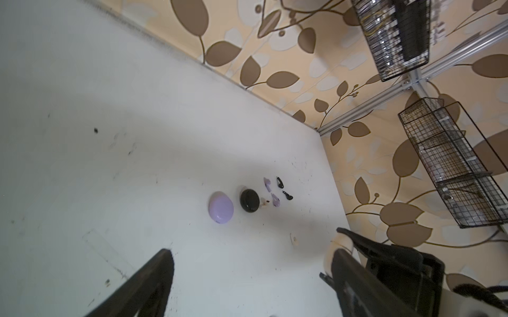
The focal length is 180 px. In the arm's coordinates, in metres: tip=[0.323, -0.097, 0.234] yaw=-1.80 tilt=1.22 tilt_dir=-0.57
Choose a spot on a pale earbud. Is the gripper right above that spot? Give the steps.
Pale earbud: pixel (265, 203)
Spot straight below the gripper: (136, 281)
Gap right in the picture ~ 0.235 m
Gap up in the picture ~ 0.156 m
Picture right, in the arm's axes = (cos(yaw), sin(yaw)) = (cos(-1.80), sin(-1.80)) = (-0.227, -0.974)
Picture up, in the arm's axes = (-sin(yaw), cos(yaw)) = (0.974, -0.227)
Move = gap right * picture right + gap up * picture up = 0.235 * (-0.227, -0.974) + 0.156 * (0.974, -0.227) = (0.099, -0.264) m
New position = tip + move = (0.323, -0.097) + (0.099, -0.264) = (0.422, -0.361) m
Length of the move = sqrt(0.099**2 + (-0.264)**2) = 0.282 m
Lined up (within 0.02 m)? 0.282 >= 0.02, so no
